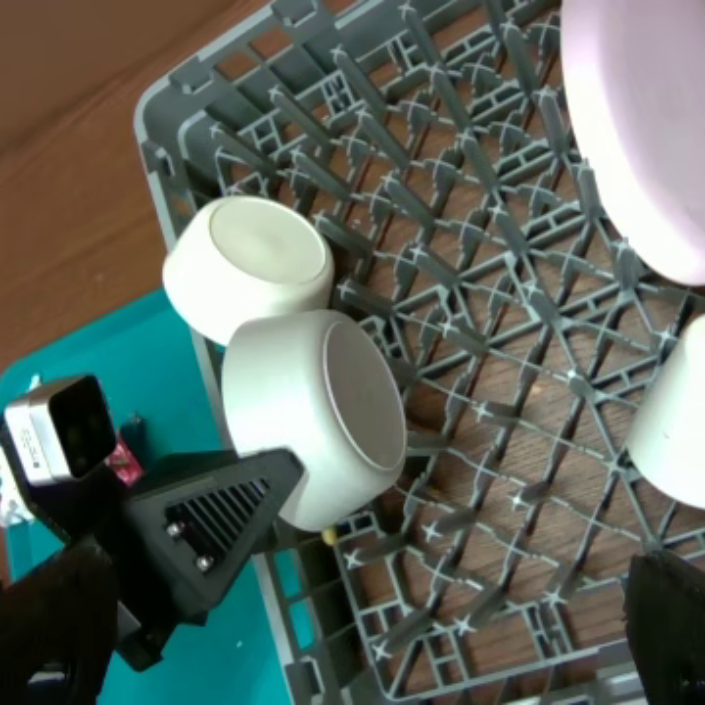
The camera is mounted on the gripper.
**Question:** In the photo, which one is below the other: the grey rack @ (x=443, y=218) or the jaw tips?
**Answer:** the jaw tips

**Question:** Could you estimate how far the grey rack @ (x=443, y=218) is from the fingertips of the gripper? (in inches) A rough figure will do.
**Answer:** 16

